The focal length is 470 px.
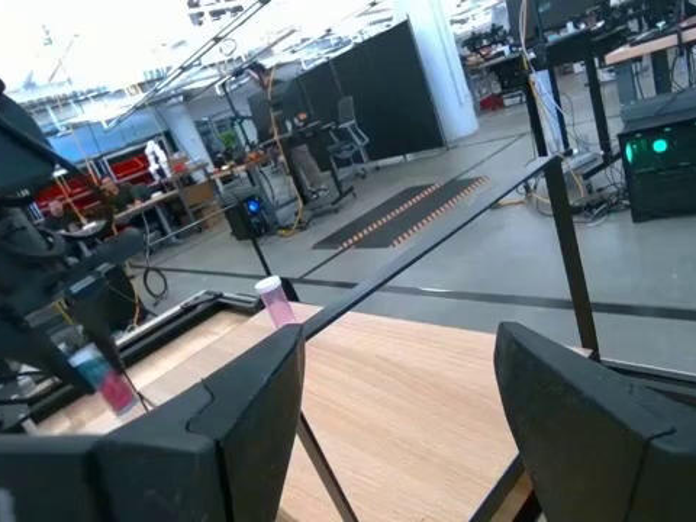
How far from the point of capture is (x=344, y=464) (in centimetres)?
30.6

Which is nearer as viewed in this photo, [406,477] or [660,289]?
[406,477]

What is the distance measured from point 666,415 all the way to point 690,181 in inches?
103.96

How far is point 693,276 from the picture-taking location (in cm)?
177.9

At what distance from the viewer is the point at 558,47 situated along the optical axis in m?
2.381

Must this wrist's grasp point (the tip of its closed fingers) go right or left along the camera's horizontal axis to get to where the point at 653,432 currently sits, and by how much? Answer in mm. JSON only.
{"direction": "right", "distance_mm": 26}

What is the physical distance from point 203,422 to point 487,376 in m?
0.314

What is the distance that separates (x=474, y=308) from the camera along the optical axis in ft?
7.044

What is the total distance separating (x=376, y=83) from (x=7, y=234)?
476.8 centimetres

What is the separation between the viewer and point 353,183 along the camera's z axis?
16.765ft

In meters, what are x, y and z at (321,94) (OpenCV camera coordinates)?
(-0.275, -1.703, 4.834)

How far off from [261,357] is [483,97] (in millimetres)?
5580

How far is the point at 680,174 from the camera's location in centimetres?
216.5

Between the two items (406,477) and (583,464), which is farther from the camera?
(406,477)

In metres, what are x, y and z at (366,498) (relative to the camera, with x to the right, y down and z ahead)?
(0.011, 0.139, 0.273)

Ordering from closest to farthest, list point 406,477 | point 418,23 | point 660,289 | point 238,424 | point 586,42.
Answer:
point 238,424 → point 406,477 → point 660,289 → point 586,42 → point 418,23

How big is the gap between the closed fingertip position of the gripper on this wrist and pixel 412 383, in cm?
26.4

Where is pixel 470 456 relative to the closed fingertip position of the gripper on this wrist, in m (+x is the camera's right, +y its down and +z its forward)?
(0.060, 0.097, 0.167)

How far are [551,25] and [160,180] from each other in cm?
369.4

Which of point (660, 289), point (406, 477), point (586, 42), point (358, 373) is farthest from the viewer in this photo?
point (586, 42)

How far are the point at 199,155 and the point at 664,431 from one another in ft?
17.098

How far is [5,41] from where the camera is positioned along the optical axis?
3819 mm

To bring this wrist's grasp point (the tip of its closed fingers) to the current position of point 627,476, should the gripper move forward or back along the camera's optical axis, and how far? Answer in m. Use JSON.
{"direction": "back", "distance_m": 0.048}

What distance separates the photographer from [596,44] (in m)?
2.336

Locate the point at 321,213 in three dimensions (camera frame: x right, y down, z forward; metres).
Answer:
(-0.258, -0.452, 4.549)

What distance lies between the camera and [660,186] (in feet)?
7.329

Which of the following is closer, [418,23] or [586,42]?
[586,42]
